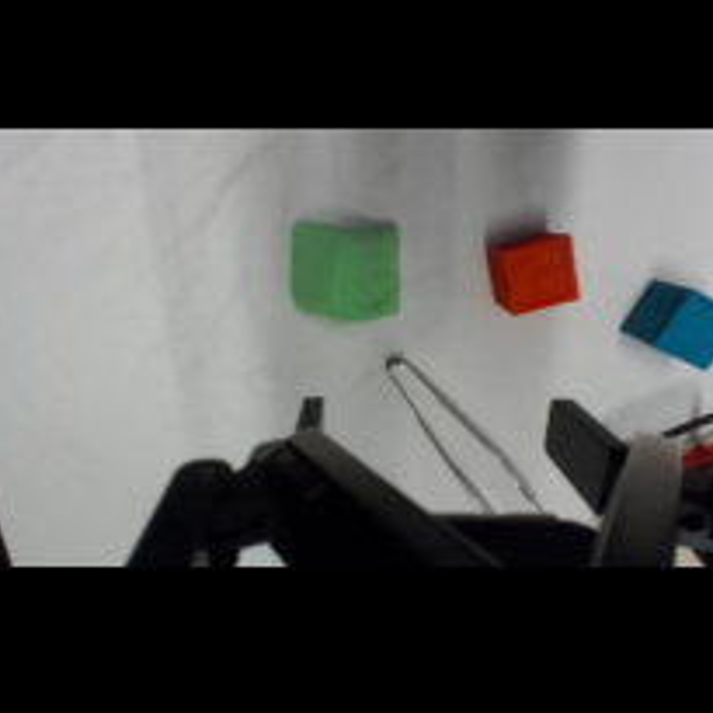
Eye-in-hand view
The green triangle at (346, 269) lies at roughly 35.6 cm from the camera.
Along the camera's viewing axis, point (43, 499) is 47.5 cm out.
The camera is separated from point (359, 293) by 37.1 cm.
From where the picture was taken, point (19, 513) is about 48.1 cm away.
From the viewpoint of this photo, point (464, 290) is 40.9 cm away.
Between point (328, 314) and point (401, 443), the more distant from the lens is point (401, 443).
